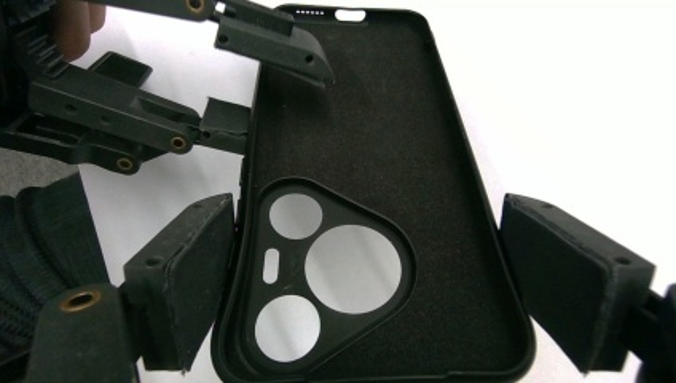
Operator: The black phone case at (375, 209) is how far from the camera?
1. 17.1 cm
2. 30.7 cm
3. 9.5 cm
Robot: 3
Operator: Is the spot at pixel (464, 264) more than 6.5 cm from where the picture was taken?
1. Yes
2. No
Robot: 1
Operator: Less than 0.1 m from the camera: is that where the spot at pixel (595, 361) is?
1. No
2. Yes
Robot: 2
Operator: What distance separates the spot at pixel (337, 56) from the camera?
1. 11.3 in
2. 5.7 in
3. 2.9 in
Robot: 2
